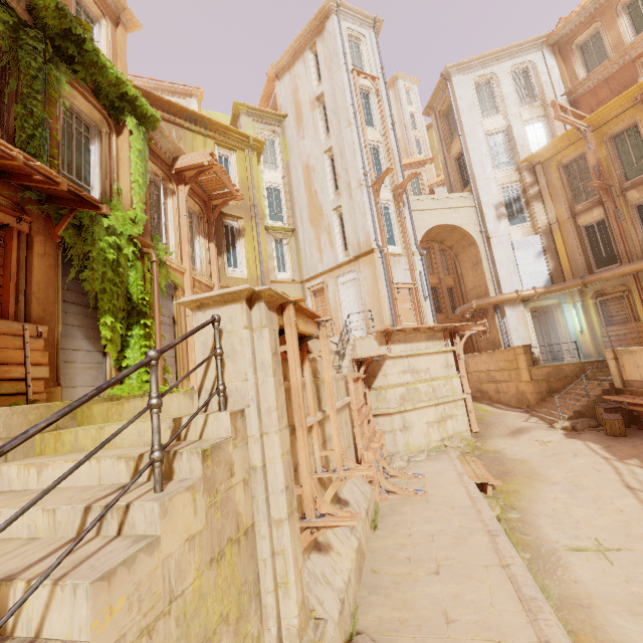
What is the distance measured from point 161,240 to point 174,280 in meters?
1.62

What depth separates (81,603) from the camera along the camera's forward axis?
1555 mm

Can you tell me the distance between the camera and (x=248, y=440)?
129 inches

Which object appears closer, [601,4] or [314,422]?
[314,422]

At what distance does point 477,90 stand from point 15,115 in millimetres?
25269

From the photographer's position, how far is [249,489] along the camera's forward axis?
124 inches

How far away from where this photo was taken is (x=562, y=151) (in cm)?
1841

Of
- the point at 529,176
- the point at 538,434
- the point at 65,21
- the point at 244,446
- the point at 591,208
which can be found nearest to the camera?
the point at 244,446

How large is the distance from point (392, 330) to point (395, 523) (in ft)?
23.7

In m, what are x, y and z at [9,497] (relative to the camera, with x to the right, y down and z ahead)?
(-2.60, 1.47, 2.68)

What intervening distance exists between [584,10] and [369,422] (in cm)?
2646

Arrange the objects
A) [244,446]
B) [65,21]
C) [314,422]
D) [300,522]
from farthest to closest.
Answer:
[65,21], [314,422], [300,522], [244,446]

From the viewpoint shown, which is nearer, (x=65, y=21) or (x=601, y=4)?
(x=65, y=21)

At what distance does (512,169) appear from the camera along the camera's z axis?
20250mm

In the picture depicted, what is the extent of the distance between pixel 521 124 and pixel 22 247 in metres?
25.7

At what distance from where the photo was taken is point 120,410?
3.89 metres

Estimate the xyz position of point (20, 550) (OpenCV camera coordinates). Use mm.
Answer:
(-1923, 1461, 2055)

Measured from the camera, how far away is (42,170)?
539 cm

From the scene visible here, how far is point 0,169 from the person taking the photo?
19.1ft

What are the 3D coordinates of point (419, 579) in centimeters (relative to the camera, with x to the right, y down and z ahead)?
(165, 435, 542)

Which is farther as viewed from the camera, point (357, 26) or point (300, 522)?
point (357, 26)

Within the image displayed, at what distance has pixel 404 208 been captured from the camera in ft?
61.2

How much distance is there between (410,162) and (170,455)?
40.2 meters
